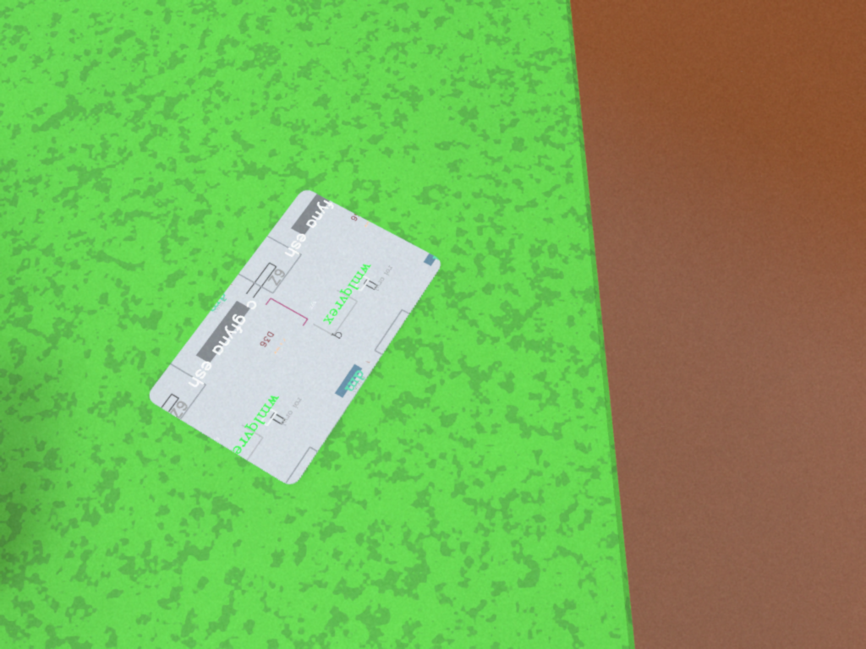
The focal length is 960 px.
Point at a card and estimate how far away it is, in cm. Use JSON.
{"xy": [296, 335], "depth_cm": 29.7}
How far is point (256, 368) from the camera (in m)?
0.293
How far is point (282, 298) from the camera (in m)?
0.303
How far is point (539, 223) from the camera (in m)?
0.314
